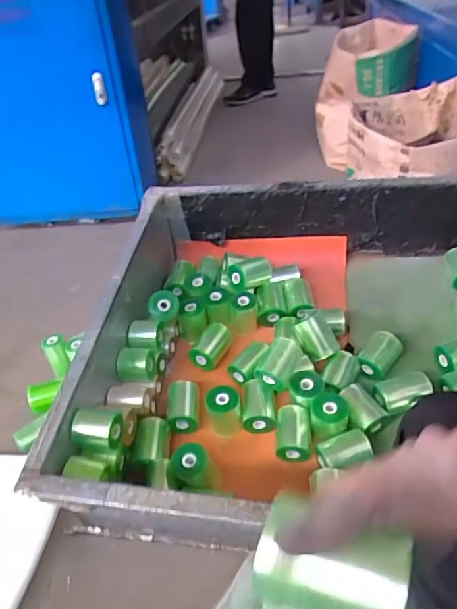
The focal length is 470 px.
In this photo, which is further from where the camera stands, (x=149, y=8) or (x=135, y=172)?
(x=149, y=8)

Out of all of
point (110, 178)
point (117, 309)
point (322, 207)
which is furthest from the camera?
point (110, 178)

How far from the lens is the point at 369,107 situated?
50.08 inches

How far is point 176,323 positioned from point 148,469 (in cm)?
34.6

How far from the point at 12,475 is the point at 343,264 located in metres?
0.876

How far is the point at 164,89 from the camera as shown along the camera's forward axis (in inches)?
106.36

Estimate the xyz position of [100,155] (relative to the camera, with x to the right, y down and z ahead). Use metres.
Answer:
(-0.415, -0.476, 1.553)

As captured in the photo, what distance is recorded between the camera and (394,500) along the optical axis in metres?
0.274

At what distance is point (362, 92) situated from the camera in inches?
73.20

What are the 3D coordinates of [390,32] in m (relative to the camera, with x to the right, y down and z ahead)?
(0.678, -1.139, 2.133)

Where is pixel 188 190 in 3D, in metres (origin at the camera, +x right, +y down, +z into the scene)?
(-0.098, -0.265, 1.143)

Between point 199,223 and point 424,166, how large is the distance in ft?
1.701

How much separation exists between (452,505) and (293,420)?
59.2cm

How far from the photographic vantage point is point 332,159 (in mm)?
2021

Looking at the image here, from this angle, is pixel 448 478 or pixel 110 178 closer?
pixel 448 478

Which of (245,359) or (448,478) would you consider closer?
(448,478)

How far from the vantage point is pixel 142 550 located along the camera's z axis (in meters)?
0.735

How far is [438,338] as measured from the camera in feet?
3.296

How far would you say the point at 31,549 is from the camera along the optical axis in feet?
2.384

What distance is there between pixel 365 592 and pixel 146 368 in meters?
0.708

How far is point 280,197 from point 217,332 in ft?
1.154

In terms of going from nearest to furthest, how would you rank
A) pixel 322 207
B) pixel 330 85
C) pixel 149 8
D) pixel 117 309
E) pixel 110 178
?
1. pixel 117 309
2. pixel 322 207
3. pixel 110 178
4. pixel 330 85
5. pixel 149 8

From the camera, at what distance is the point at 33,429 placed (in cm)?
91.6
